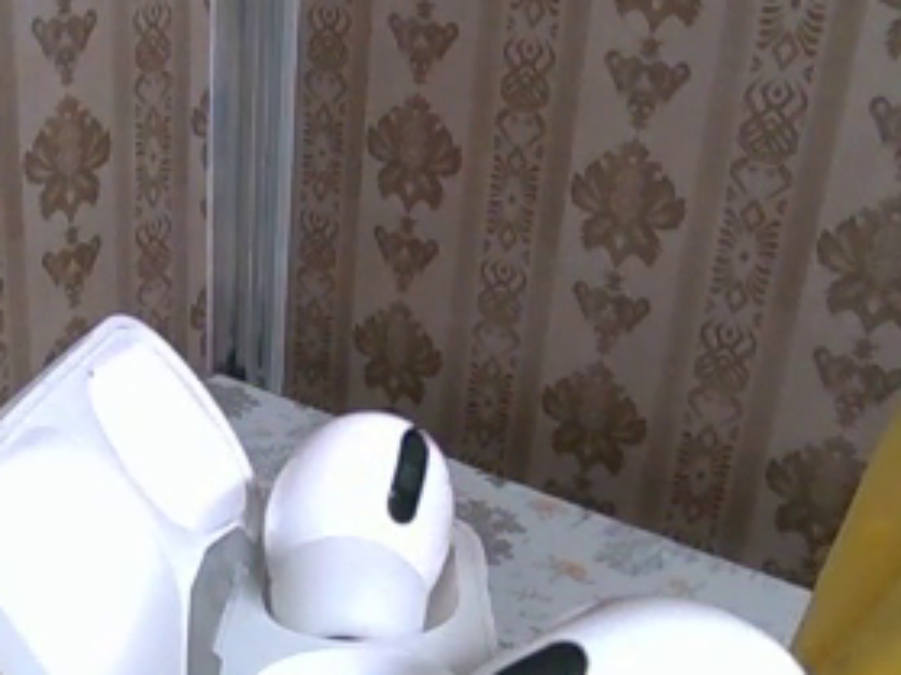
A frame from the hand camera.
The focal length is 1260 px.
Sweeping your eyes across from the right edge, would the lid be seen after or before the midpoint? after
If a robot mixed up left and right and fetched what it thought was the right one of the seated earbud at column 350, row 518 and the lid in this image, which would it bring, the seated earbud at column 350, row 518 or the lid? the lid
